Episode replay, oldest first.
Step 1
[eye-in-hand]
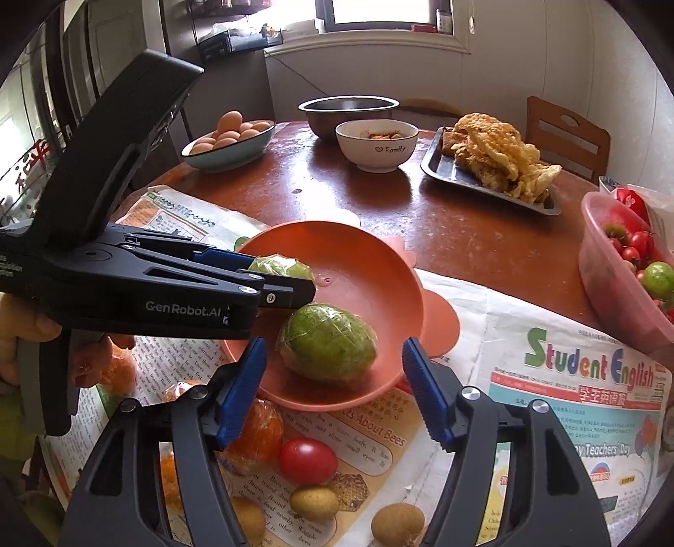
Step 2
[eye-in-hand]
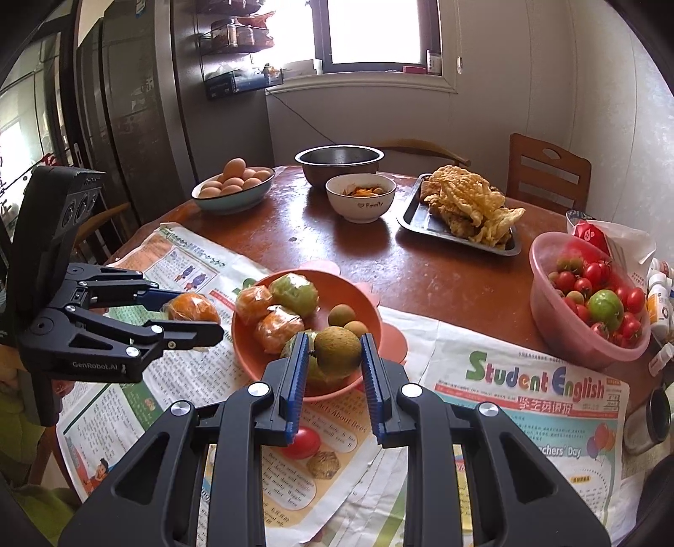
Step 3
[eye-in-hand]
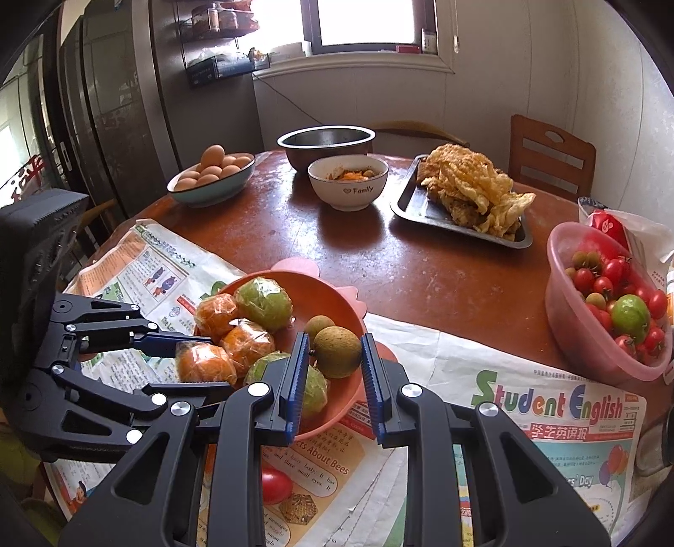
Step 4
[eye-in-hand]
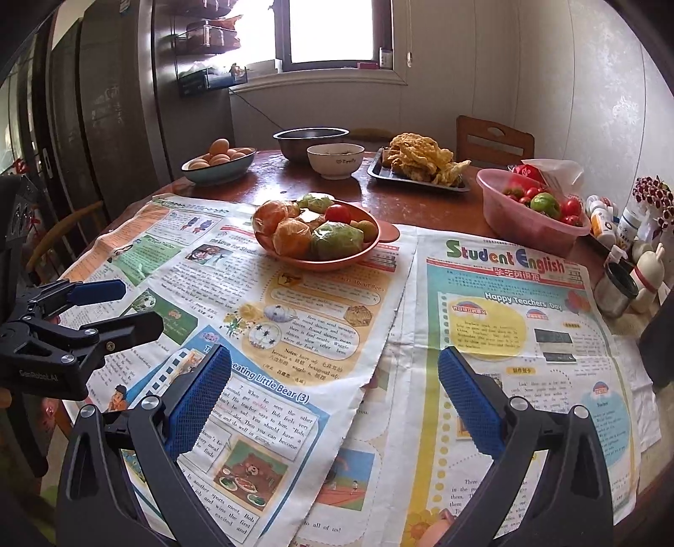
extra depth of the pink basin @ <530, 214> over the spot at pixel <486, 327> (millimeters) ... 37
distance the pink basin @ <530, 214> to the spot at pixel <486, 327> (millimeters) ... 164
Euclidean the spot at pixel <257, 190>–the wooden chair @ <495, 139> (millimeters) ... 1091
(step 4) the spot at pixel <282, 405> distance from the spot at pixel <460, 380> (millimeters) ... 121
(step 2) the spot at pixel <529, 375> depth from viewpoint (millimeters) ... 182
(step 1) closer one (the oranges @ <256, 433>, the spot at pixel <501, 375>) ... oranges @ <256, 433>
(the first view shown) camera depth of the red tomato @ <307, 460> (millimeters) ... 100
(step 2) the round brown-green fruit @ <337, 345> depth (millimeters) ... 110
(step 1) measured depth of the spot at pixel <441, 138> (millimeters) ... 395
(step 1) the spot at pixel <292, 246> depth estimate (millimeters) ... 216
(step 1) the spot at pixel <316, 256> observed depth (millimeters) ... 216
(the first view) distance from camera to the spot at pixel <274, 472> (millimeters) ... 114
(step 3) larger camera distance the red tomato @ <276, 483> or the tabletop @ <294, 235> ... tabletop
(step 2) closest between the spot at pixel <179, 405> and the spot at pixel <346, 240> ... spot at pixel <179, 405>
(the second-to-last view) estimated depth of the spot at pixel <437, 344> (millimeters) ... 198
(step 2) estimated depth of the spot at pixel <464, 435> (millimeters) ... 63
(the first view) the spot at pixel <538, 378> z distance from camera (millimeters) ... 128
